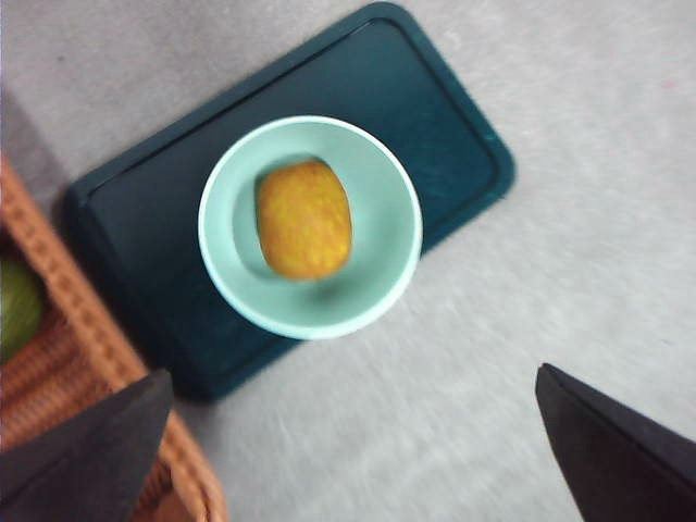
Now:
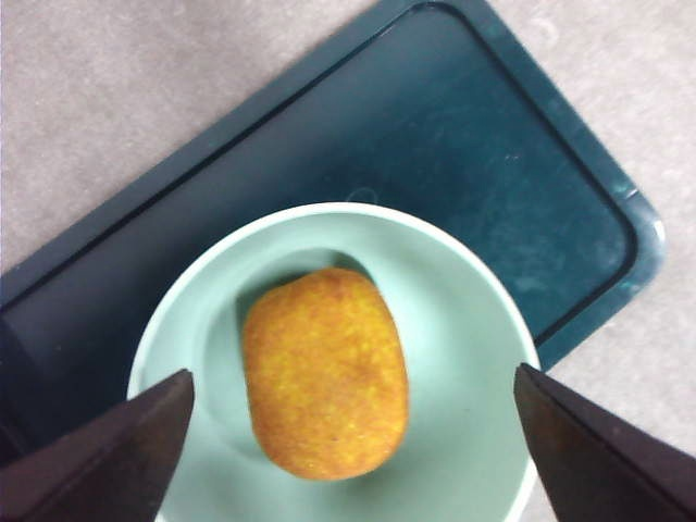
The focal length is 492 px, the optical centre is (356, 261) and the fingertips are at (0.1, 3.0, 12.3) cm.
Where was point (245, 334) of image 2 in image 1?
[260, 192]
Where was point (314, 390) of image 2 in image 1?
[298, 219]
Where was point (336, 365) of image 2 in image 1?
[311, 207]
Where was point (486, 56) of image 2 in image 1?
[414, 52]
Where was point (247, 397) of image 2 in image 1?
[258, 233]
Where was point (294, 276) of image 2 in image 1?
[288, 168]
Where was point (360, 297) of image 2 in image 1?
[327, 175]
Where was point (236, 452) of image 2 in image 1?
[250, 272]
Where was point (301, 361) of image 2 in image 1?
[291, 203]
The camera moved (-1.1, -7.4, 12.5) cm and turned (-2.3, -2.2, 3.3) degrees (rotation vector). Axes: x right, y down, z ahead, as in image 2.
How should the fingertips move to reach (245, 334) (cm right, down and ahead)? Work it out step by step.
Match in image 1: (260, 192)
Lens distortion: small
Without the rotation = (260, 192) rotated by (2.3, 2.2, -3.3) degrees = (275, 177)
Parallax in y = 177 - 334 = -157 px
Pixels from centre = 177 - 261 = -84 px
Depth = (focal length * move down - pixels from centre * move ahead) / parallax = (492 * (-7.4) - (-84) * 12.5) / (-157) = (-3640.8 - (-1050)) / (-157) = -2590.8 / (-157) = 16.5 cm
Right of the camera = (x - centre x) * depth / focal length = (245 - 356) * 16.5 / 492 = -3.7 cm
Down from the camera = (y - centre y) * depth / focal length = (334 - 261) * 16.5 / 492 = 2.4 cm
From the fingertips = (right, down, depth) - fingertips = (-3.7, 2.4, 16.5) - (0.1, 3.0, 12.3) = (-3.8, -0.6, 4.2) cm
Between the fingers? no
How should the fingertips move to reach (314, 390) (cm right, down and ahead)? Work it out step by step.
Match in image 1: (298, 219)
Lens distortion: small
Without the rotation = (298, 219) rotated by (2.3, 2.2, -3.3) degrees = (314, 202)
Parallax in y = 202 - 390 = -188 px
Pixels from centre = 202 - 261 = -59 px
Depth = (focal length * move down - pixels from centre * move ahead) / parallax = (492 * (-7.4) - (-59) * 12.5) / (-188) = (-3640.8 - (-737.5)) / (-188) = -2903.3 / (-188) = 15.4 cm
Right of the camera = (x - centre x) * depth / focal length = (314 - 356) * 15.4 / 492 = -1.3 cm
Down from the camera = (y - centre y) * depth / focal length = (390 - 261) * 15.4 / 492 = 4.0 cm
From the fingertips = (right, down, depth) - fingertips = (-1.3, 4.0, 15.4) - (0.1, 3.0, 12.3) = (-1.4, 1.0, 3.1) cm
Between the fingers? no
